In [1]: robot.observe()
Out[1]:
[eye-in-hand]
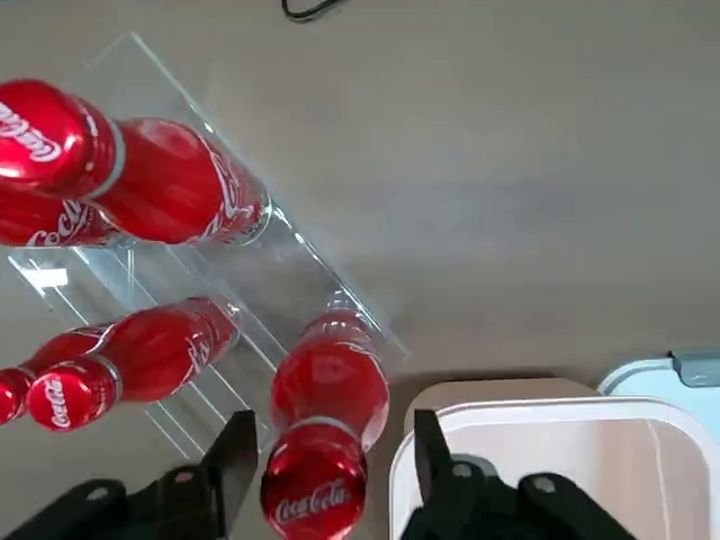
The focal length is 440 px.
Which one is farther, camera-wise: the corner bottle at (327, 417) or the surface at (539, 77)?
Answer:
surface at (539, 77)
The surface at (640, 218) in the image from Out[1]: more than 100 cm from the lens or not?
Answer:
nope
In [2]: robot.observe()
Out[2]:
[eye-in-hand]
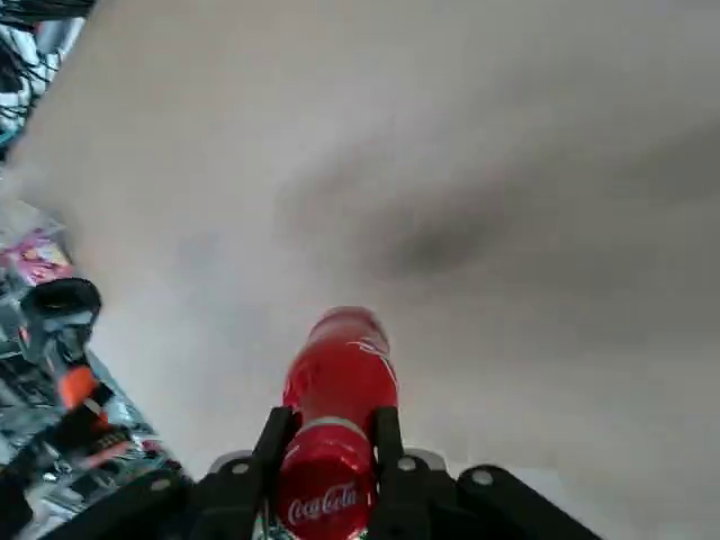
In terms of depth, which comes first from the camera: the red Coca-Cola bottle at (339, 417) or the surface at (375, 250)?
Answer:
red Coca-Cola bottle at (339, 417)
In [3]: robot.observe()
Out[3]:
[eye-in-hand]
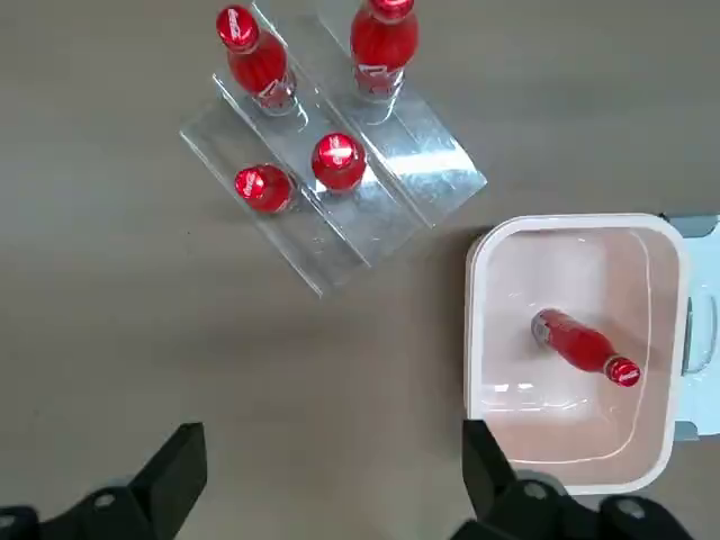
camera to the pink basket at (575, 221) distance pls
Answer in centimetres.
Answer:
46.4
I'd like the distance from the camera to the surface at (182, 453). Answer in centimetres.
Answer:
12.1
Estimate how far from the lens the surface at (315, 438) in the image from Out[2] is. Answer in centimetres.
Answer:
12.0
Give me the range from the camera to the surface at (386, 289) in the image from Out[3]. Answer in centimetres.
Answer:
62.0
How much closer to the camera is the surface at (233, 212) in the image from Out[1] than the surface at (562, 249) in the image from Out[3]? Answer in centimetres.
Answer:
39.2
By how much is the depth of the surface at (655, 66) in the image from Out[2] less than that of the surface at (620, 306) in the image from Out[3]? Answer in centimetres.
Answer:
23.9
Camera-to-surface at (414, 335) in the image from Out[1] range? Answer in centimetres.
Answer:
44.4
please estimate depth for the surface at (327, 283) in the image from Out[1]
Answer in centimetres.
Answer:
44.1
